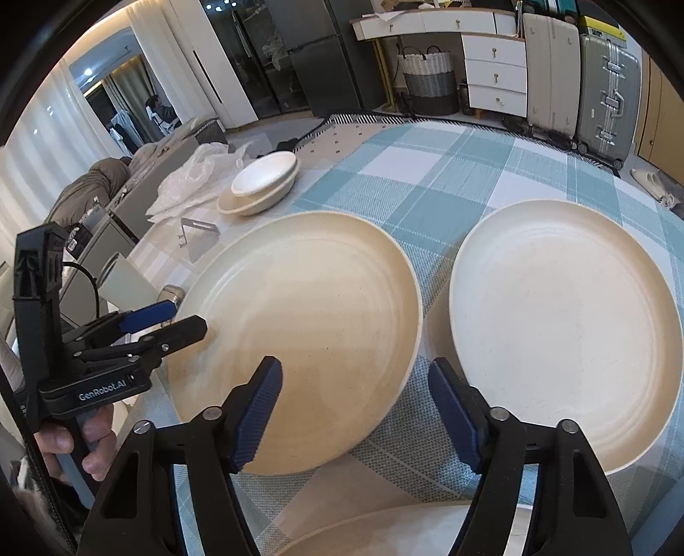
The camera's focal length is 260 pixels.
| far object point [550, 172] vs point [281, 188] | point [281, 188] |
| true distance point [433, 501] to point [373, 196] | 26 cm |
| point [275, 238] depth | 23 cm |
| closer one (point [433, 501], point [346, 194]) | point [433, 501] |
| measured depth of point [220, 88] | 205 cm |
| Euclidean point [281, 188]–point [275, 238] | 23 cm |
